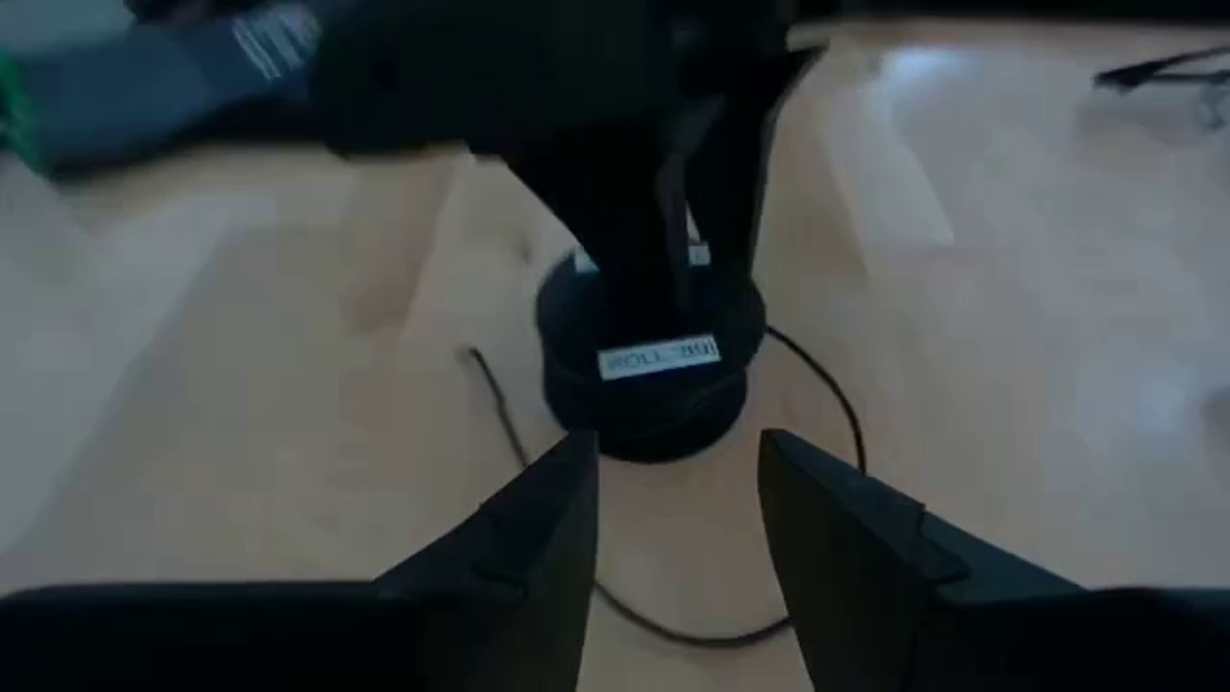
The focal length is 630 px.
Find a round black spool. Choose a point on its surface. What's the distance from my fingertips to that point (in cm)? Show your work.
Where the fingertips would meet: pixel (682, 457), depth ≈ 10.9 cm
Round black spool: pixel (660, 414), depth ≈ 17.4 cm
Forward = object depth - fingertip depth = 17.4 - 10.9 = 6.5 cm
Right of the fingertips ≈ 0.0 cm
Down from the fingertips ≈ -0.1 cm
Total distance = √(forward² + right² + down²) = √(6.5² + 0.0² + (-0.1)²) = 6.5 cm
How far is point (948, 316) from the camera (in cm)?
23.1
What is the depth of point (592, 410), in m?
0.180
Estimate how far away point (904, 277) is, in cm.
24.5
